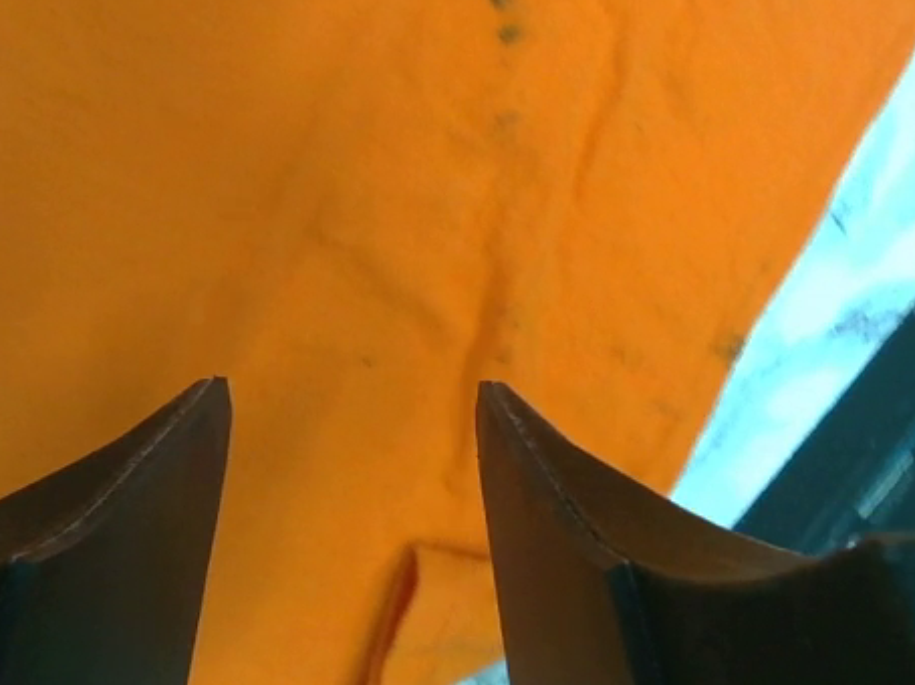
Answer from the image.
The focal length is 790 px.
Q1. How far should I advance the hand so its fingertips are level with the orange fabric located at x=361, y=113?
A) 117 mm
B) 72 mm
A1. B

